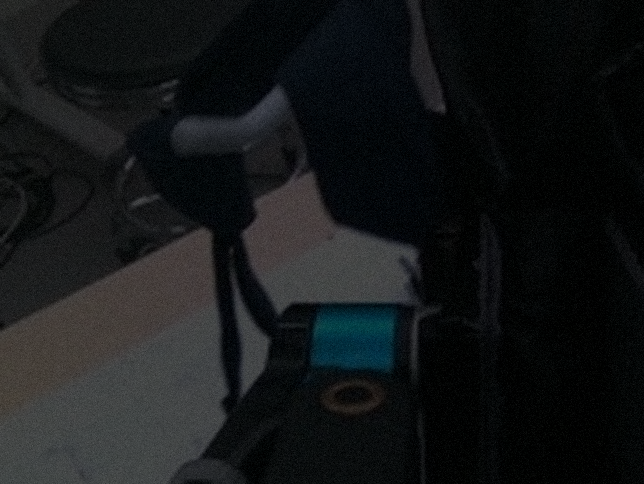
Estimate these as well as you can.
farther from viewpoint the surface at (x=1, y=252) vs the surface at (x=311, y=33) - the surface at (x=1, y=252)
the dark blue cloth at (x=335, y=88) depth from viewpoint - 3.9 inches
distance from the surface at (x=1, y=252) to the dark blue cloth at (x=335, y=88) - 59.3 inches
